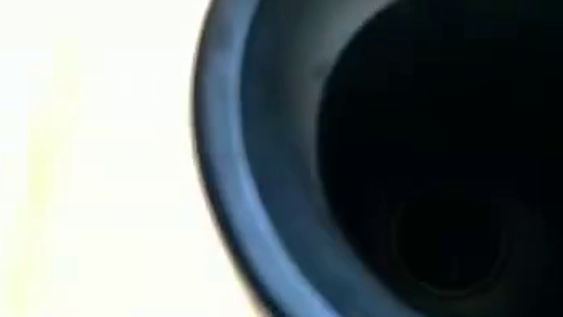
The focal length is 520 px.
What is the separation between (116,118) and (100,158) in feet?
0.055

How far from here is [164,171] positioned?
20.6 centimetres

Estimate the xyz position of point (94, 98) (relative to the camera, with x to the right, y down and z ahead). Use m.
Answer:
(-0.071, -0.023, 0.215)

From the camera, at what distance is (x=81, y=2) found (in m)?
0.226

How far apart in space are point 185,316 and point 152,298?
0.014 meters

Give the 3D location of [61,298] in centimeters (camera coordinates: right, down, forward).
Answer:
(-7.5, 4.9, 19.5)

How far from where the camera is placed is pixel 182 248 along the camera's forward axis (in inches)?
7.81

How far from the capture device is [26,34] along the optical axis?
0.223 meters

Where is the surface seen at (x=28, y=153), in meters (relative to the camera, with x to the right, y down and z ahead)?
(-0.093, -0.002, 0.210)

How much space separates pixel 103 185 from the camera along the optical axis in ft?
0.674

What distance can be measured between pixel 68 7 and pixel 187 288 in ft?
0.407

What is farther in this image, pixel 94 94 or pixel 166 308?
pixel 94 94

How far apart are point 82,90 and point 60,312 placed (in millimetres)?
83

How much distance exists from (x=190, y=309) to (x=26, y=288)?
57 millimetres

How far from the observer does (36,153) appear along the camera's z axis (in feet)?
0.687

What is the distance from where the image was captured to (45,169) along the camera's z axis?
208 millimetres

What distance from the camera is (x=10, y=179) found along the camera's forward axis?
20.7cm

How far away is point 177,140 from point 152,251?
0.043m

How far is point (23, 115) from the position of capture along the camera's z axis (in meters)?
0.214
